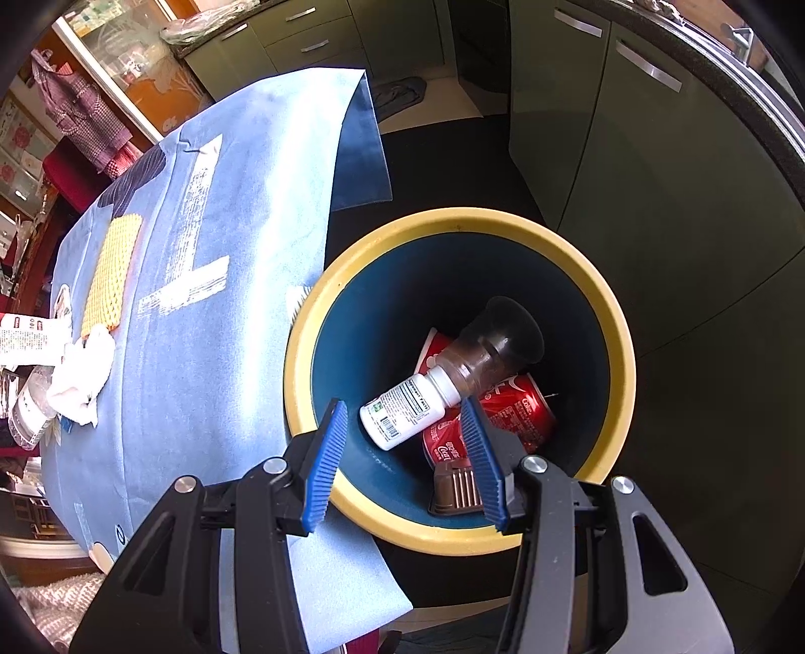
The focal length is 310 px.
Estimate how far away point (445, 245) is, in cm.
22.8
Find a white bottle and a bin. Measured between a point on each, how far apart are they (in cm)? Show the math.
White bottle: at (415, 403), depth ≈ 25.1 cm
Bin: at (426, 271), depth ≈ 25.3 cm
Offset in the image plane ≈ 10.9 cm
Depth offset = 25.3 − 25.1 = 0.2 cm
Straight-line distance = √(offset in the image plane² + depth offset²) = √(10.9² + 0.2²) = 10.9 cm
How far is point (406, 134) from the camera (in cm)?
113.4
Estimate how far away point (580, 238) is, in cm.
62.2
